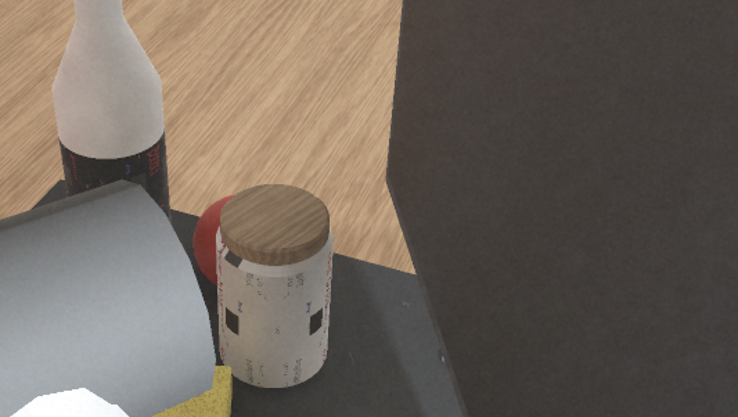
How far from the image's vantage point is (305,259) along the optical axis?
0.69 meters

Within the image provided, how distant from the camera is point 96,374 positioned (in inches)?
11.72

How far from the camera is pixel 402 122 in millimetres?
688

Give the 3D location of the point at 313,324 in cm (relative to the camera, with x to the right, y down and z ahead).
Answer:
(-3.9, 8.1, 73.1)

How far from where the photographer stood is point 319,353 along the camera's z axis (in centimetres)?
75.8

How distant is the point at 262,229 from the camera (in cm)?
69.3

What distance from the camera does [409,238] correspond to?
2.267 feet

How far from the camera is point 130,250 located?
30.8 cm

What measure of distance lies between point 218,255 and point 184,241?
0.18 m

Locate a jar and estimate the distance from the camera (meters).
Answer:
(274, 284), 0.691 meters

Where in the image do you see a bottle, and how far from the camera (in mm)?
[107, 81], 690 mm

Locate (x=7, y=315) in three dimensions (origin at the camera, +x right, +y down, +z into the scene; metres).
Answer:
(-0.101, 0.030, 0.286)

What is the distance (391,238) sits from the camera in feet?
7.52
